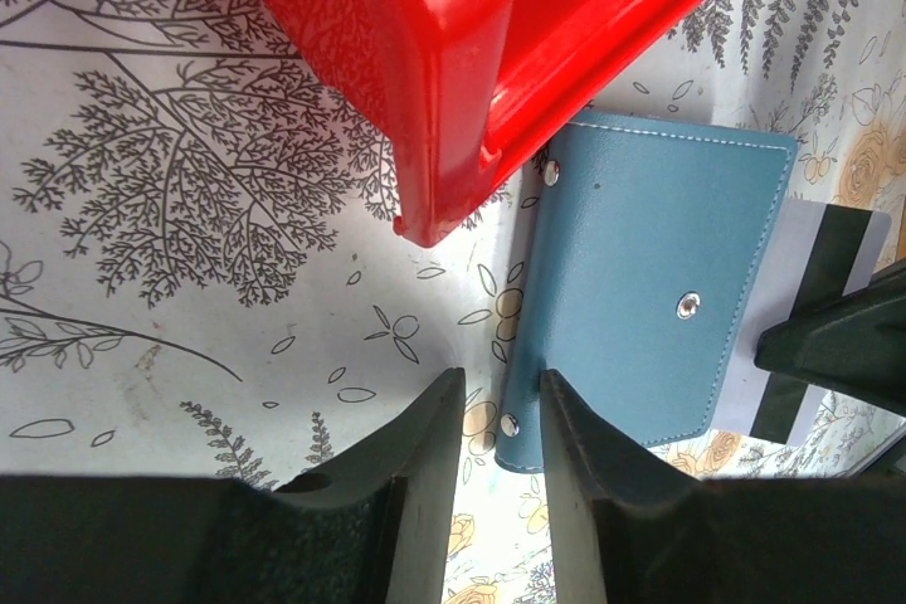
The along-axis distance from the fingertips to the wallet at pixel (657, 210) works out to 1.2 inches.
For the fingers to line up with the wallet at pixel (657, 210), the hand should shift 1.6 inches right.
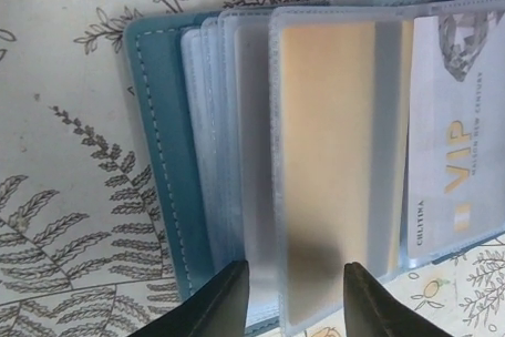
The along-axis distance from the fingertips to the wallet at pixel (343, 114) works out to 1.1 inches.
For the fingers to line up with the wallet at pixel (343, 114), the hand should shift 0.6 inches right.
